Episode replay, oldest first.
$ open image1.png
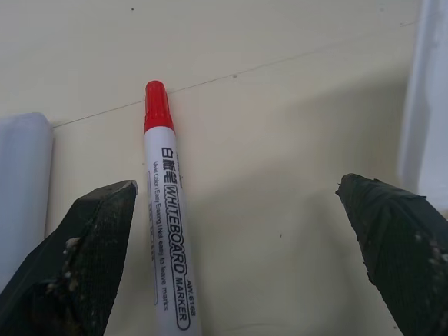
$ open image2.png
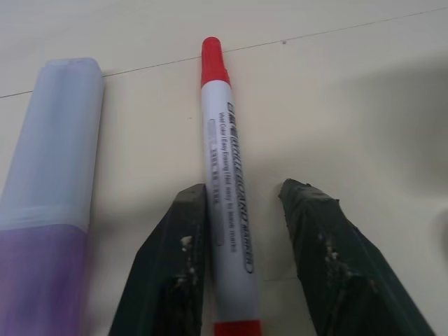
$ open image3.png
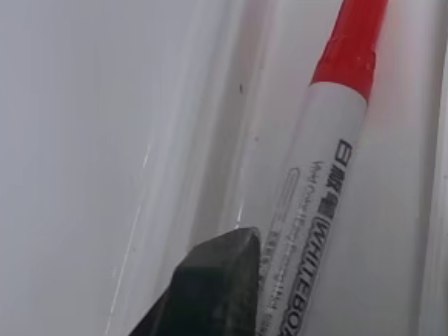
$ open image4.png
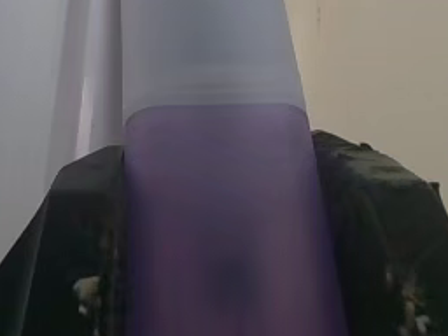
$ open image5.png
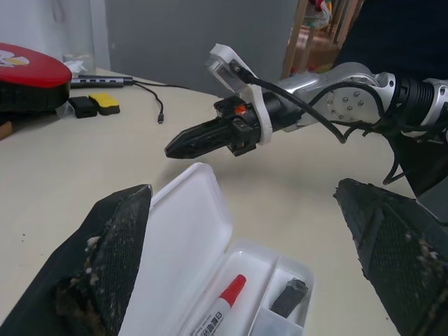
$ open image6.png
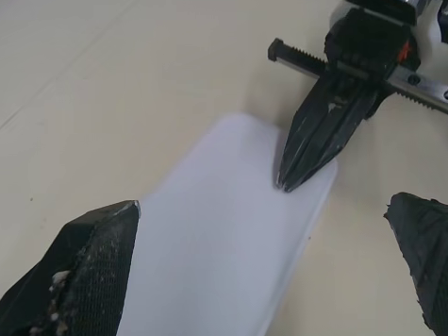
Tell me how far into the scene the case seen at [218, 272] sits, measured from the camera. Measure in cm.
19.8 centimetres
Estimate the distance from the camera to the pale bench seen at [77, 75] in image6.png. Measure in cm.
29.9 centimetres
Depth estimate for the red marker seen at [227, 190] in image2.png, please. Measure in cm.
9.4 centimetres
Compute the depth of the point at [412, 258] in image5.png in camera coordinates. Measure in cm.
6.4 centimetres
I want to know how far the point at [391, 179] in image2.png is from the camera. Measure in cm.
10.6 centimetres
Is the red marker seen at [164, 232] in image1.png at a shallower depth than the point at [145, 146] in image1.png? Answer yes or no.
yes
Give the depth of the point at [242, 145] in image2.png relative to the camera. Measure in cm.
11.7 centimetres
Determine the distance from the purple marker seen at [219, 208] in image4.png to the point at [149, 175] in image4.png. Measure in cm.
1.0 centimetres
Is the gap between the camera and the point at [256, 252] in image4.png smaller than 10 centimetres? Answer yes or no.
yes
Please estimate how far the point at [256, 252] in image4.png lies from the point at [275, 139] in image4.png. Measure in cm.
1.6 centimetres
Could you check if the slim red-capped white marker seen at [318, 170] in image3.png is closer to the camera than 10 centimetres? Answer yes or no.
no
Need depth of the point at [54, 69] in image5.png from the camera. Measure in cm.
44.7 centimetres
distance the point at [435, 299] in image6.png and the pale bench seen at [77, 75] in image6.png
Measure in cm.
29.2 centimetres
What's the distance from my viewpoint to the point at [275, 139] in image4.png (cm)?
9.1 centimetres
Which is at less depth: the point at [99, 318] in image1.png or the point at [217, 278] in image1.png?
the point at [99, 318] in image1.png
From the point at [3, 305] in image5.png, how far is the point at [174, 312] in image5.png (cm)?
13.3 centimetres
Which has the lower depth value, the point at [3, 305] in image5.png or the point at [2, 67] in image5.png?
the point at [3, 305] in image5.png
